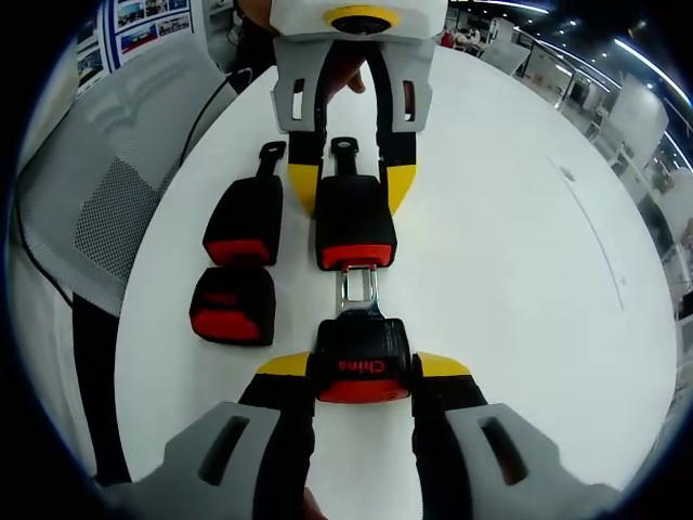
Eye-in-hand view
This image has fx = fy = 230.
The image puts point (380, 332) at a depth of 12.1 centimetres.
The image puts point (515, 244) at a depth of 18.1 centimetres.
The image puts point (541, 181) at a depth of 22.9 centimetres.
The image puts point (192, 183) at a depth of 20.2 centimetres.
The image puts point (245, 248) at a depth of 13.4 centimetres.
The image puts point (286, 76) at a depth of 9.8 centimetres.
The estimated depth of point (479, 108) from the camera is 30.6 centimetres.
